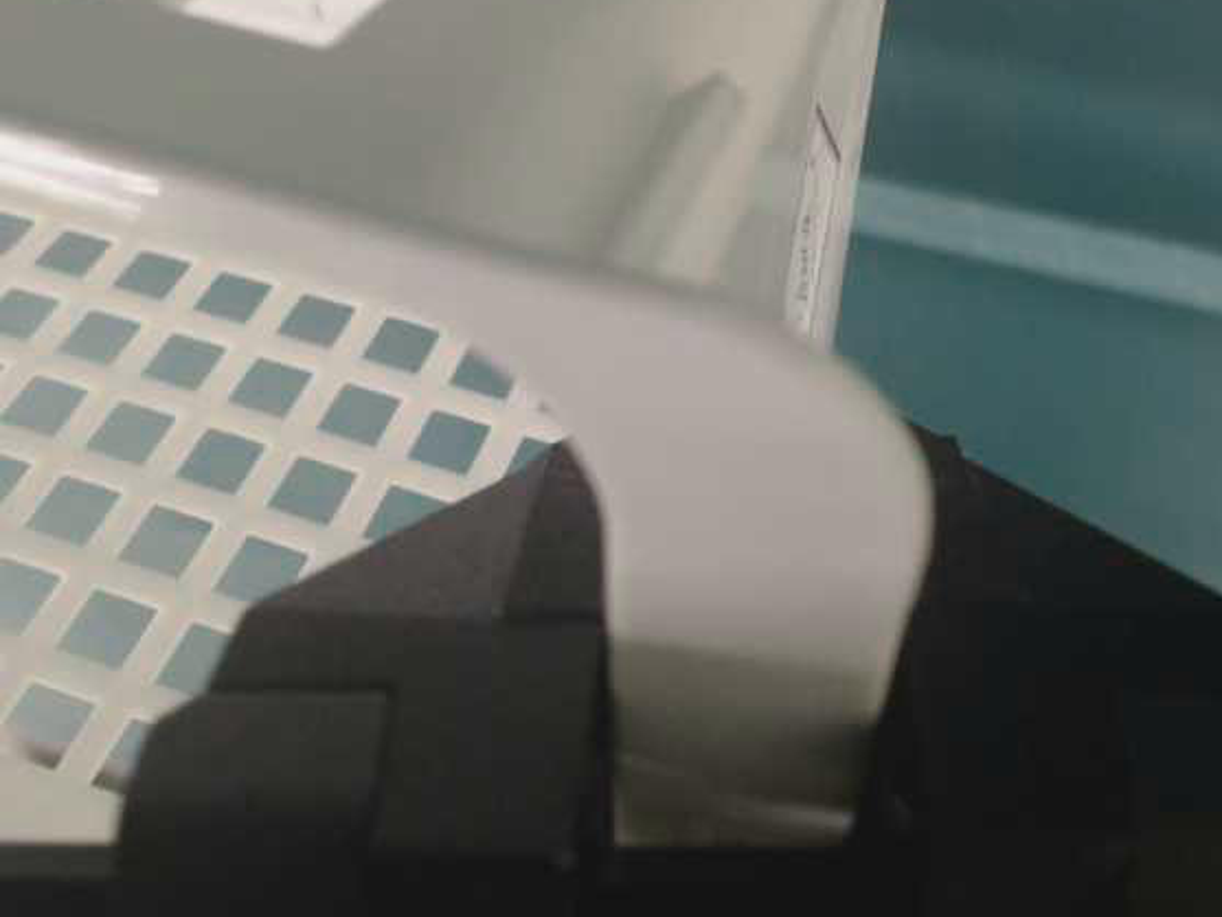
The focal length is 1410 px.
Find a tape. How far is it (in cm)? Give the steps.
Location: (1141, 268)
Endpoints: (1127, 294), (1140, 235)
Apparent span = sqrt((1140 - 1127)^2 + (294 - 235)^2) = 60 px
Physical span ≈ 1.3 cm
Distance from the camera = focal length * physical span / apparent span = 1410 * 1.3 / 60 = 30.6 cm
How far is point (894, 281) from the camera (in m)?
0.307
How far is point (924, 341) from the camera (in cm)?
31.3
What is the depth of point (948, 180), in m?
0.290
